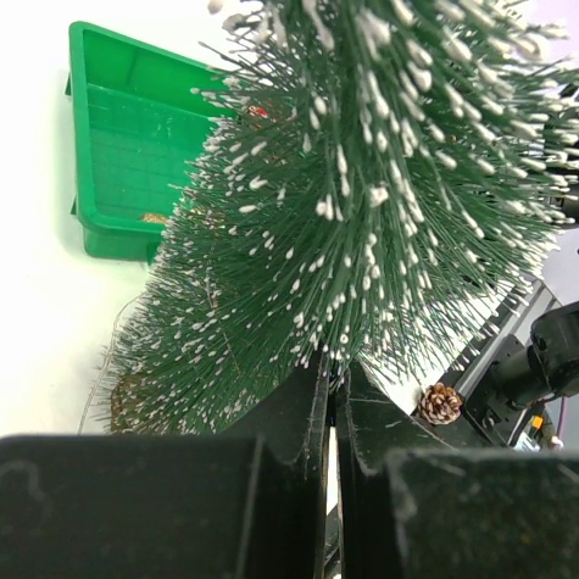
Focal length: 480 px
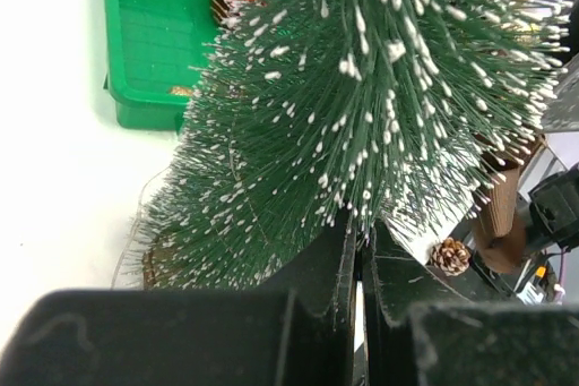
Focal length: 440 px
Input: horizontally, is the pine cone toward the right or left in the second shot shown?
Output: right
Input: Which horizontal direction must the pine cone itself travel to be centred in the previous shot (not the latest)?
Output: left
